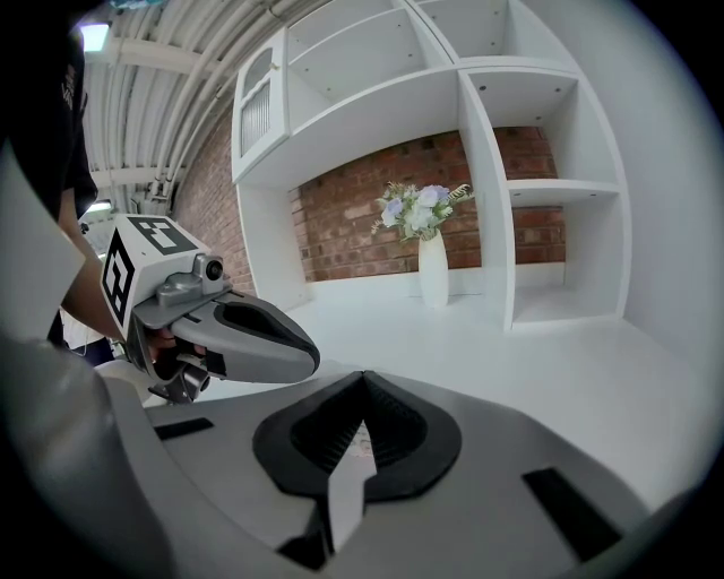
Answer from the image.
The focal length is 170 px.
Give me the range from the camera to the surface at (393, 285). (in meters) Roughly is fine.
0.58 m.

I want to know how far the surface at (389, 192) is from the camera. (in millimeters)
422 mm.

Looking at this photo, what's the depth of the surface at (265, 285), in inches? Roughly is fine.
23 in.

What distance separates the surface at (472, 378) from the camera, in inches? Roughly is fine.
7 in.

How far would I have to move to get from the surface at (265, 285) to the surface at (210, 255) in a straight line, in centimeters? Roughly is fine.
53 cm.

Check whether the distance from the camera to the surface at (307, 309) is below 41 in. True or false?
True.

